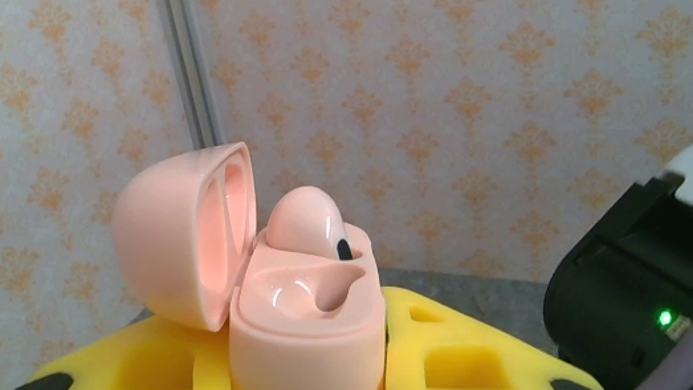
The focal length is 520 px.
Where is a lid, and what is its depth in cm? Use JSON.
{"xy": [183, 223], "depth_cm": 6.1}
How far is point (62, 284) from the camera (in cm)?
61.9
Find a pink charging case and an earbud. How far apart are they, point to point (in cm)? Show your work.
Pink charging case: pixel (306, 313), depth ≈ 6.5 cm
Earbud: pixel (306, 224), depth ≈ 7.9 cm
Difference across the image ≈ 0.8 cm
Depth difference = 7.9 − 6.5 = 1.4 cm
Distance = √(difference across the image² + depth difference²) = √(0.8² + 1.4²) = 1.6 cm
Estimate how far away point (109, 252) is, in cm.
68.5
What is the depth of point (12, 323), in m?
0.561
